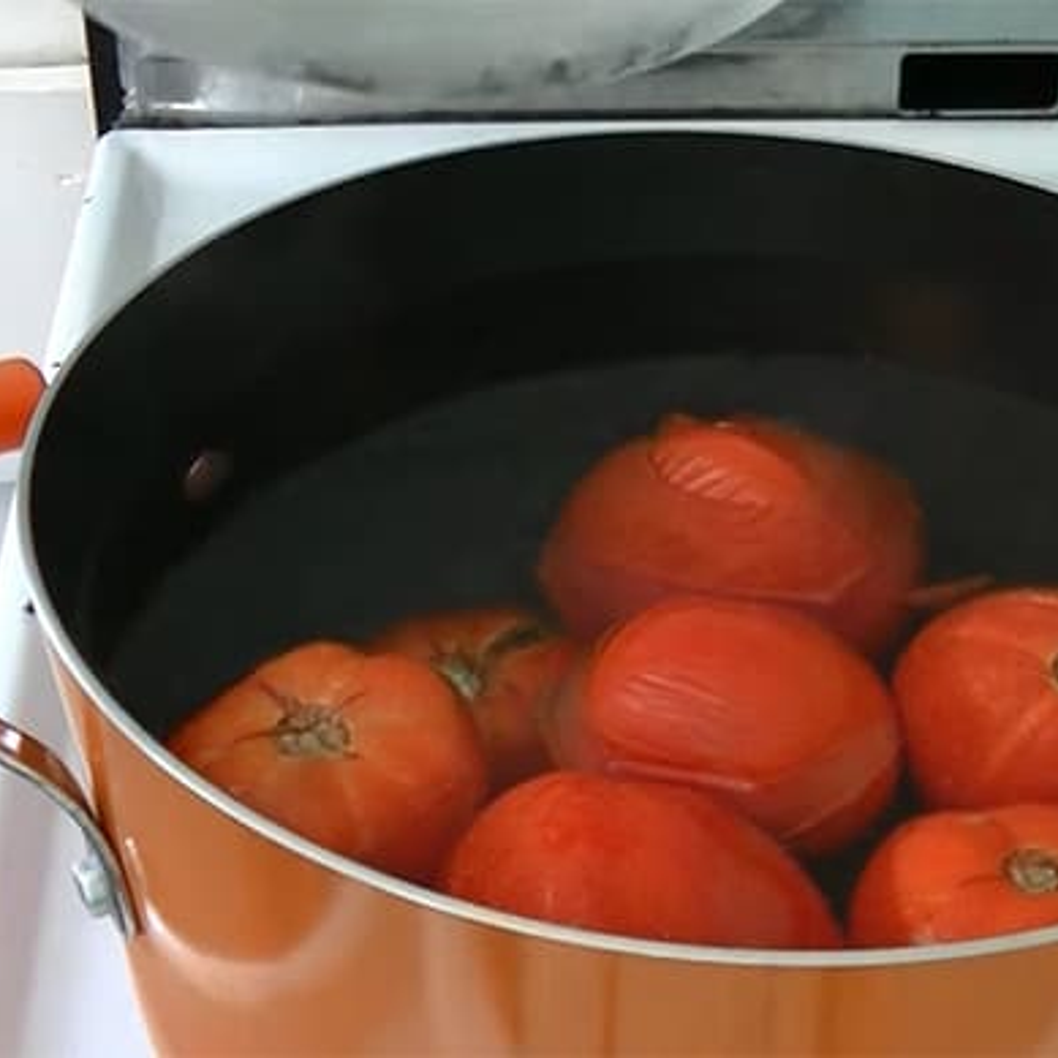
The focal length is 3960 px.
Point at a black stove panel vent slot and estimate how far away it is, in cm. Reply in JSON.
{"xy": [980, 82], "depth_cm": 110.6}
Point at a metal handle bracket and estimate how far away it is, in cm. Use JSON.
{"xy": [50, 784], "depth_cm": 77.8}
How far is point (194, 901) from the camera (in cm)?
77.9
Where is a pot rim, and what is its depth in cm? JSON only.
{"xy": [700, 950], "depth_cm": 71.0}
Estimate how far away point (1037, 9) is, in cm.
108.3
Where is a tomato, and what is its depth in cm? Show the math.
Location: (637, 866)
Endpoints: (466, 836), (825, 904)
Apparent size = sqrt((825 - 466)^2 + (904 - 836)^2) = 365 px
True size: about 7.2 cm
Distance from the camera = focal length * true size / apparent size = 3960 * 7.2 / 365 = 78.1 cm
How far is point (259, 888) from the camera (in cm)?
75.4
